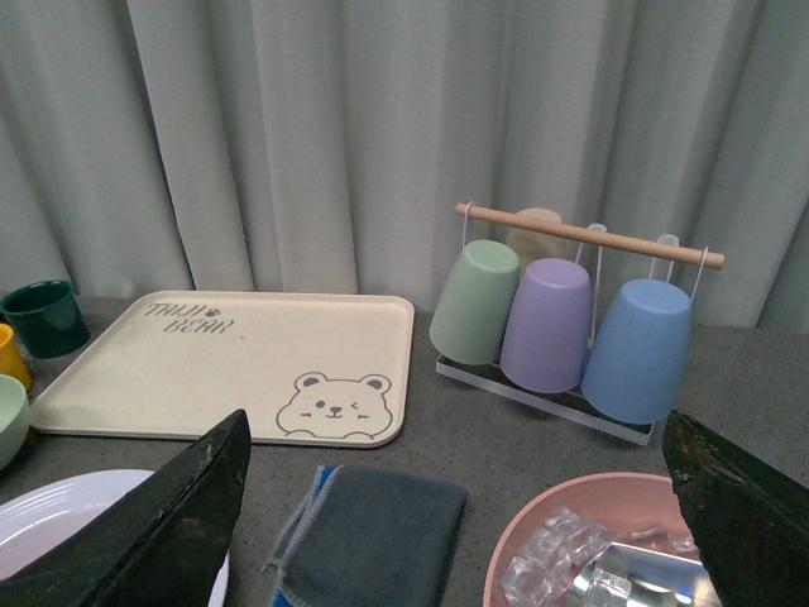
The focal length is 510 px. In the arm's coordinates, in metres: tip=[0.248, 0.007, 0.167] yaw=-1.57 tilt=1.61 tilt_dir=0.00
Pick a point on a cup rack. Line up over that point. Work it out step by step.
Cup rack: at (592, 235)
Where the gripper would land: below the picture
Error right in the picture ≈ 0.170 m
Error up in the picture ≈ 0.390 m
Picture right, in the arm's axes = (cos(yaw), sin(yaw)) = (cos(-1.57), sin(-1.57)) = (0.001, -1.000)
Picture up, in the arm's axes = (-sin(yaw), cos(yaw)) = (1.000, 0.001)
Move = error right × picture right + error up × picture up = 0.170 × (0.001, -1.000) + 0.390 × (1.000, 0.001) = (0.390, -0.170) m
Goal = tip + move = (0.248, 0.007) + (0.390, -0.170) = (0.638, -0.163) m
Distance to move = √(0.390² + (-0.170)²) = 0.425 m
Lined up before the move (within 0.02 m)? 0.425 ≥ 0.02, so no
